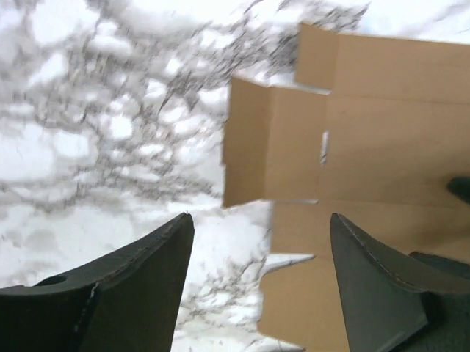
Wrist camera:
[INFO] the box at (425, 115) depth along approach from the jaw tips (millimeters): 130
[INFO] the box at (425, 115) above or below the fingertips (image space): above
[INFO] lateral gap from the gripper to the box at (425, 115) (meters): right 0.134
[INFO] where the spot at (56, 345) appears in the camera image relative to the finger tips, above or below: below
